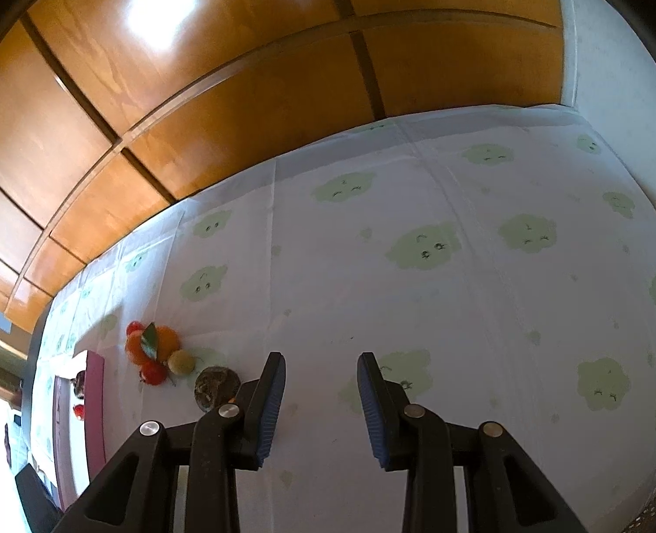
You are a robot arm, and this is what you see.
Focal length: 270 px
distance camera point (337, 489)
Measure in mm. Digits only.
136
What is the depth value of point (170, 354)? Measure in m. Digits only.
0.224
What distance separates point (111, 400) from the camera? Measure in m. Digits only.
0.227
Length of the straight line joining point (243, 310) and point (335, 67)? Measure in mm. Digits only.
323
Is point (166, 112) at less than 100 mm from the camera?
no
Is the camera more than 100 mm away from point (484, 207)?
yes
